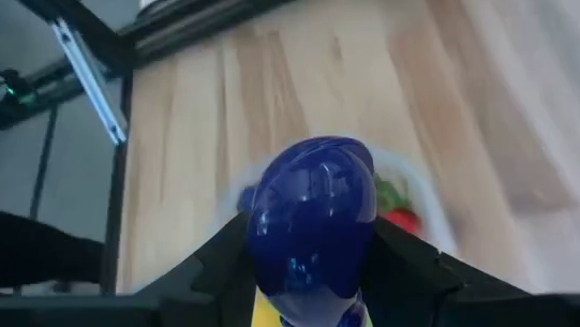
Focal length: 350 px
1. The spot at 269,8 vs the spot at 462,167: is the first one farther from the camera?
Yes.
2. What's the camera depth reading for the spot at 16,143? Use centimetres.
Roughly 200.8 cm.
3. Say the depth of the spot at 353,249. Use centimetres.
Roughly 8.3 cm.
